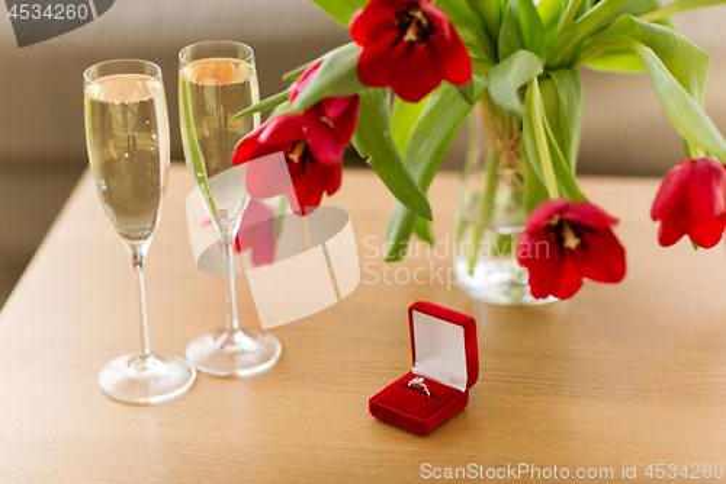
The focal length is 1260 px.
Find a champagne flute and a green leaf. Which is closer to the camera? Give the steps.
Champagne flute: pixel (132, 205), depth ≈ 79.9 cm
Green leaf: pixel (427, 156), depth ≈ 88.8 cm
Compare the depths: 79.9 < 88.8
Answer: champagne flute
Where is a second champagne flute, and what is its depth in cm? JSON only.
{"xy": [222, 186], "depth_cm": 83.3}
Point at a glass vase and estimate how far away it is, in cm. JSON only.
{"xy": [492, 211], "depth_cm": 97.3}
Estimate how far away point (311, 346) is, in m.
0.91
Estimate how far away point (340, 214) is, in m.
1.09
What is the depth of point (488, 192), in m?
0.97
